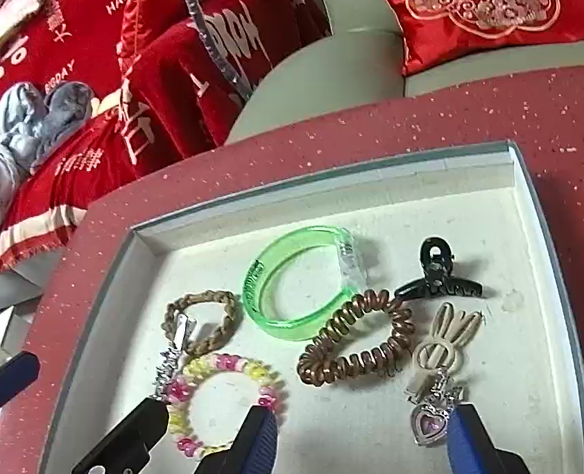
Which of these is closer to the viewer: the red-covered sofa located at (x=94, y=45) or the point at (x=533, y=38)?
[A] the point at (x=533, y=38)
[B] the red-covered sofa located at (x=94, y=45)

[A] the point at (x=533, y=38)

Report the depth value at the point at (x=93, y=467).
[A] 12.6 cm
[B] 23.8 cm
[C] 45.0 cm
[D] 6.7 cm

[A] 12.6 cm

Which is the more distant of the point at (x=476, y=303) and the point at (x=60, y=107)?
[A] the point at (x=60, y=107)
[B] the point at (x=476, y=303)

[A] the point at (x=60, y=107)

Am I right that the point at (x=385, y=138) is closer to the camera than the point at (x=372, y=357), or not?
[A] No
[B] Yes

[A] No

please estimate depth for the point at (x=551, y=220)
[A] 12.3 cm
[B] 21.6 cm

[B] 21.6 cm

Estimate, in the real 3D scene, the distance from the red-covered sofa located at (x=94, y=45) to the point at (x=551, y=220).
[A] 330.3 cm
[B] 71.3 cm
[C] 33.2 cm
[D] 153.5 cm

[D] 153.5 cm

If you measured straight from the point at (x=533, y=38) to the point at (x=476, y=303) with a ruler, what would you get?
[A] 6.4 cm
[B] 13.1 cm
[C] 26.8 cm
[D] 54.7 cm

[D] 54.7 cm

